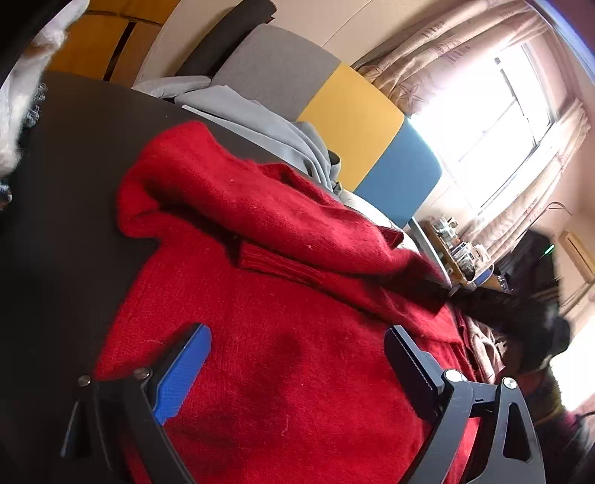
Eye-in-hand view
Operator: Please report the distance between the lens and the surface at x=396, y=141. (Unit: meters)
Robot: It's about 0.839 meters away.
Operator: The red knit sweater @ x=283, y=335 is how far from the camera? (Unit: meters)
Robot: Looks like 0.132 meters.
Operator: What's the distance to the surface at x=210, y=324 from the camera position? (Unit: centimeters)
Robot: About 11.1 centimeters.
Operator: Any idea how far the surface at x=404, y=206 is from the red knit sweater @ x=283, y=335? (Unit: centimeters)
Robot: About 108.7 centimeters.
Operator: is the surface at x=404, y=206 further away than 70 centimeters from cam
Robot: yes
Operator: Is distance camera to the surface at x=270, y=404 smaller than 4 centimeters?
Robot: no
